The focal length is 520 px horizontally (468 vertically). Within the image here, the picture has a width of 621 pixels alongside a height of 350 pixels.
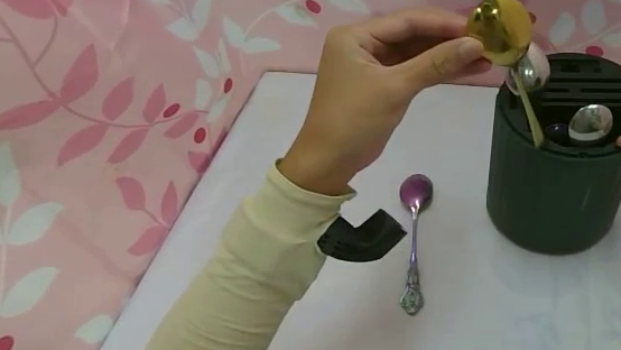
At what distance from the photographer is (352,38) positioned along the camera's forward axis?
0.302 meters

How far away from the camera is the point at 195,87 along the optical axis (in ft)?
2.291

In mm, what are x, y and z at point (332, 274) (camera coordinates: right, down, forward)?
(28, 124, 624)

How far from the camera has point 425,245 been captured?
2.036ft

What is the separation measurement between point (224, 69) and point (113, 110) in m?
0.197

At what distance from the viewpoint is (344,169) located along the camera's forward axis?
329mm

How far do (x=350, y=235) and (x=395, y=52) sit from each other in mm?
135

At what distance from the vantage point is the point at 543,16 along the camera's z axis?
2.007ft

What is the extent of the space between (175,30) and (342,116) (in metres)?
0.406

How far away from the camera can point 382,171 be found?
713 mm

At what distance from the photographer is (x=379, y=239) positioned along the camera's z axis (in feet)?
1.150

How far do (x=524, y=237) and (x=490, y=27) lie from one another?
35.9 centimetres

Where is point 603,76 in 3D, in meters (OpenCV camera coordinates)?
(0.284, -0.106, 0.459)

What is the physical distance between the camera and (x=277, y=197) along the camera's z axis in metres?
0.335

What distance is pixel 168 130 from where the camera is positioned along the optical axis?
0.690 m

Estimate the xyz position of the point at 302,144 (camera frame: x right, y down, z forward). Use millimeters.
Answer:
(-4, -20, 325)

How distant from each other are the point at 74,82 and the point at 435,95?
1.639 feet
